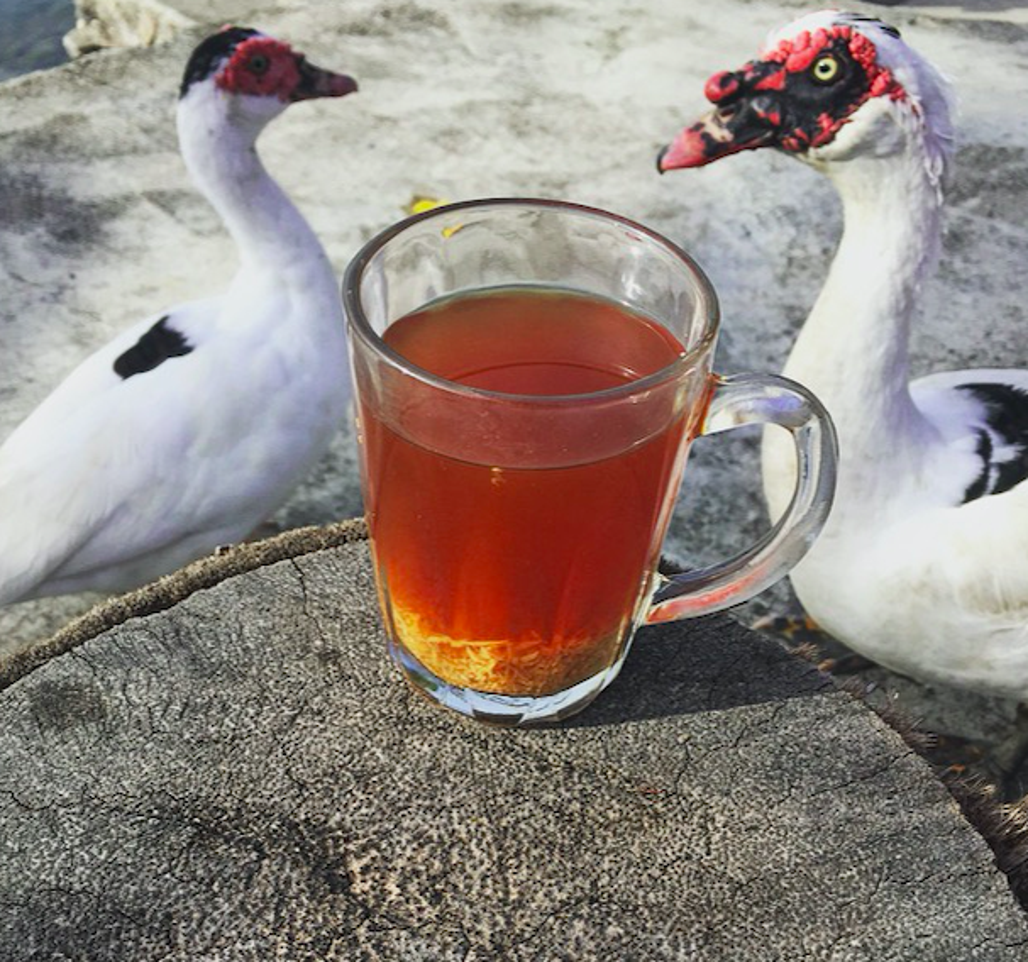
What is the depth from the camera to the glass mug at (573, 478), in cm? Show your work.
Edges: (560, 200), (560, 720)
Physical span across the view ≈ 12.2 cm
Apparent span = 720 - 200 = 520 px
Focal length ≈ 1100 px
Depth = focal length · physical span / apparent span = 1100 · 12.2 / 520 = 25.8 cm
